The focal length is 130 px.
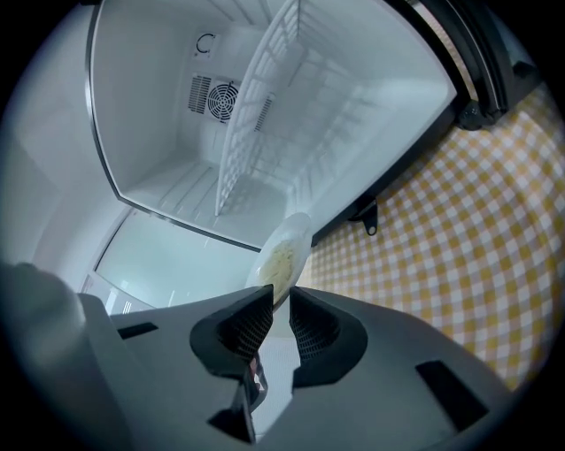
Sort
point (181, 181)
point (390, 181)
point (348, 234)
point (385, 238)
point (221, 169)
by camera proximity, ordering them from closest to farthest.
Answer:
point (390, 181)
point (385, 238)
point (221, 169)
point (348, 234)
point (181, 181)

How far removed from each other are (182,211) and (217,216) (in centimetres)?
7.4

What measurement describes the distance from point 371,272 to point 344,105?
319mm

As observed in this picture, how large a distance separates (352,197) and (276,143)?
0.242m

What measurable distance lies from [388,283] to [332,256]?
0.119 m

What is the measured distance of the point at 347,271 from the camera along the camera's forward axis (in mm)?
196

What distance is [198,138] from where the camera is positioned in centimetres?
28.4

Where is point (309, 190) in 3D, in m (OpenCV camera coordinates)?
(0.060, -0.078, 0.287)

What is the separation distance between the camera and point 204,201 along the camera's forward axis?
0.894 feet

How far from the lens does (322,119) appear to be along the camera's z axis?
0.240 meters

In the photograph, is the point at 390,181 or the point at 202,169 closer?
the point at 390,181

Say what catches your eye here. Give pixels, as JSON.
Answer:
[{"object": "plate", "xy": [284, 255]}, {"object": "white wire shelf", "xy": [239, 100]}]

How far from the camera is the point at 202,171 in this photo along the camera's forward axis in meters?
0.313

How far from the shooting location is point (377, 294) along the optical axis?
135mm

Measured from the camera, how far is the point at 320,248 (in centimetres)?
28.8

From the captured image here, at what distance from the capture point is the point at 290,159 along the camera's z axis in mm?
327

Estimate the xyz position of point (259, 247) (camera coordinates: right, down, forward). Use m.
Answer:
(-0.048, 0.046, 0.281)

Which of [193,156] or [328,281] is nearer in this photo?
[328,281]
